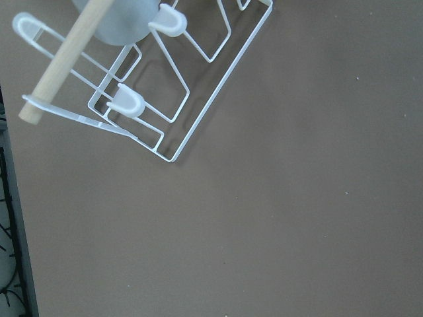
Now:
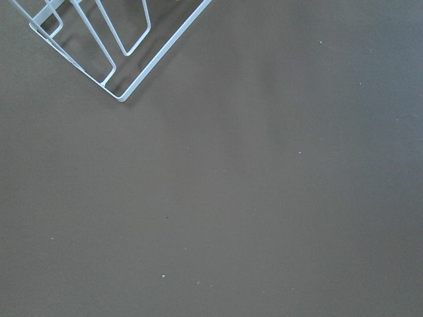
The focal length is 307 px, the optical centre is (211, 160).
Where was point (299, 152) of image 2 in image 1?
[345, 192]
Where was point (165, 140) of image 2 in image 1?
[214, 194]
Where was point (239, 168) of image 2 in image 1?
[287, 213]
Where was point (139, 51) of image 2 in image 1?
[182, 113]
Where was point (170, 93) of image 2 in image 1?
[214, 149]
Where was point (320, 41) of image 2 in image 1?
[356, 78]
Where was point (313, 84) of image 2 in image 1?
[353, 122]
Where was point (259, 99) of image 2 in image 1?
[299, 144]
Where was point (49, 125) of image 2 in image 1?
[114, 190]
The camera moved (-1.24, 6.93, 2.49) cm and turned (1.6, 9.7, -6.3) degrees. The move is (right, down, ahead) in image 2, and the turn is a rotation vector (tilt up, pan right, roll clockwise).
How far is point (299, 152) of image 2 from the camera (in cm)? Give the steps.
In image 1: (345, 192)
Lens distortion: small
Without the rotation = (345, 192) rotated by (-1.6, -9.7, 6.3) degrees = (283, 210)
Shift in y = 210 - 152 = 58 px
Pixels from centre = 210 - 160 = 50 px
Depth = (focal length · move down - pixels from centre · move ahead) / shift = (307 · 6.93 - 50 · 2.49) / 58 = (2127.51 - 124.5) / 58 = 2003.01 / 58 = 34.5 cm
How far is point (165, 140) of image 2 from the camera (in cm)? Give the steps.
In image 1: (214, 194)
Lens distortion: small
Without the rotation = (214, 194) rotated by (-1.6, -9.7, 6.3) degrees = (157, 200)
Shift in y = 200 - 140 = 60 px
Pixels from centre = 200 - 160 = 40 px
Depth = (focal length · move down - pixels from centre · move ahead) / shift = (307 · 6.93 - 40 · 2.49) / 60 = (2127.51 - 99.6) / 60 = 2027.91 / 60 = 33.8 cm
